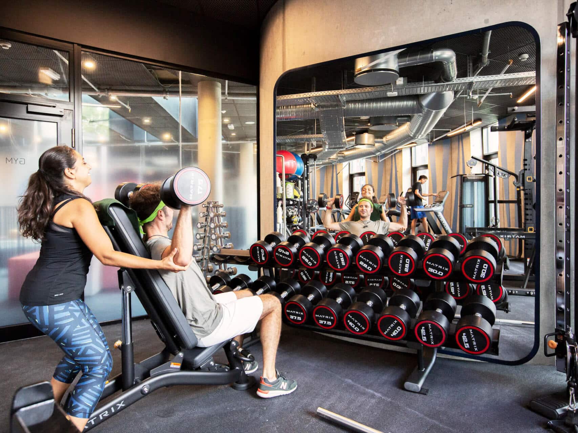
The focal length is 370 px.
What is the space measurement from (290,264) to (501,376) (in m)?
1.46

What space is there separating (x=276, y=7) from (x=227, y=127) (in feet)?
4.41

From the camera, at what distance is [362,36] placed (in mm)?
2740

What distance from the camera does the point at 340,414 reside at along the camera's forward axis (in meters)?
1.81

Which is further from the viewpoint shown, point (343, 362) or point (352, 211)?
point (352, 211)

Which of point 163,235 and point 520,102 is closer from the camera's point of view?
point 163,235

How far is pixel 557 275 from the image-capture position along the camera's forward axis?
1891mm

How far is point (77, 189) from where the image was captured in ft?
4.88

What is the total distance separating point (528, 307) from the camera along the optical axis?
12.1 feet

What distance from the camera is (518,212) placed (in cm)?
426

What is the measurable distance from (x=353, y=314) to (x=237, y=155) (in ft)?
8.04

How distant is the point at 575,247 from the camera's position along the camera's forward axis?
1884 millimetres

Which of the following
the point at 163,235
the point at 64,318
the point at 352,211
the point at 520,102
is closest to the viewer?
the point at 64,318

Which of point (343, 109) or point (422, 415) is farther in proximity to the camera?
point (343, 109)

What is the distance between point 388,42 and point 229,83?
6.11 feet

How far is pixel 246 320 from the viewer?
5.96 feet

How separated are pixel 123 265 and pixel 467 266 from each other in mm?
1726

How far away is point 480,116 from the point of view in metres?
3.11

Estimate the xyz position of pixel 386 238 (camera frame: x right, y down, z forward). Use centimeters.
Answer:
(63, 14, 241)

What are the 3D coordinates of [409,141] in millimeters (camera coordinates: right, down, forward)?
(1001, -629, 3126)

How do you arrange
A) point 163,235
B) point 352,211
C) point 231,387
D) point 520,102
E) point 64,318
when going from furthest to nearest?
1. point 352,211
2. point 520,102
3. point 231,387
4. point 163,235
5. point 64,318

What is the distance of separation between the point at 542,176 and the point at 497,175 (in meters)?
1.52

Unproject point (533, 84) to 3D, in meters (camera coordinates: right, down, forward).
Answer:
(1.56, -0.84, 2.40)
